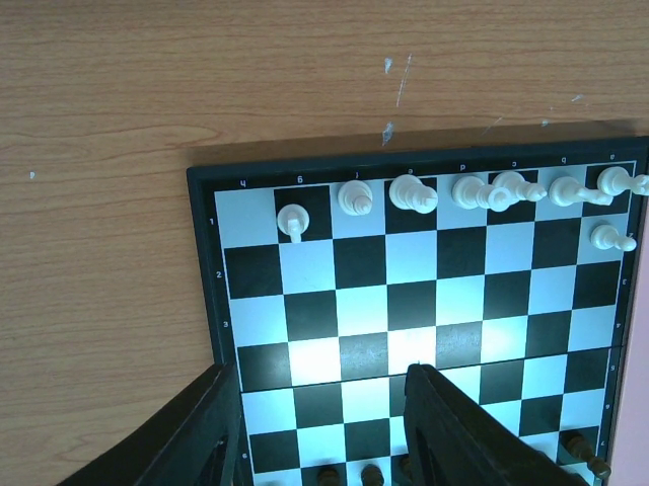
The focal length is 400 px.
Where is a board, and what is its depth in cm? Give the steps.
Position in the image: (406, 294)
Edge pixels: (211, 335), (627, 310)
Apparent size = √((627 − 211)² + (335 − 310)²) = 417 px
Real size ≈ 27.7 cm
Depth = focal length × real size ÷ apparent size = 400 × 27.7 ÷ 417 = 26.6 cm
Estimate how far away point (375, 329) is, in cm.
24.9
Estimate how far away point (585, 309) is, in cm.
26.3
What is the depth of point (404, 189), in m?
0.217
